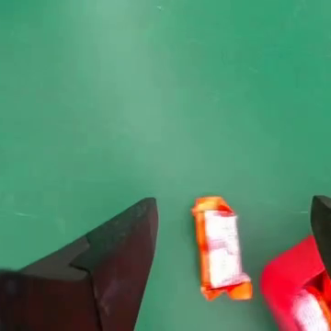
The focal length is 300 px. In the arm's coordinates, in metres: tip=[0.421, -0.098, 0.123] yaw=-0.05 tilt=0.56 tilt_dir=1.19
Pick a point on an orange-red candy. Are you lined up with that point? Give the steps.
Orange-red candy: at (219, 247)
Spot straight below the gripper: (185, 216)
Gap right in the image ~ 0.022 m
Gap up in the image ~ -0.022 m
Image right, in the arm's axes = (cos(yaw), sin(yaw)) = (cos(-0.05), sin(-0.05)) = (0.999, -0.050)
Image up, in the arm's axes = (-sin(yaw), cos(yaw)) = (0.050, 0.999)
Move = gap right * image right + gap up * image up = 0.022 * (0.999, -0.050) + (-0.022) * (0.050, 0.999) = (0.021, -0.023) m
New position = tip + move = (0.421, -0.098) + (0.021, -0.023) = (0.442, -0.121) m
Distance to move = sqrt(0.021**2 + (-0.023)**2) = 0.031 m
Lined up (within 0.02 m)? 0.031 >= 0.02, so no
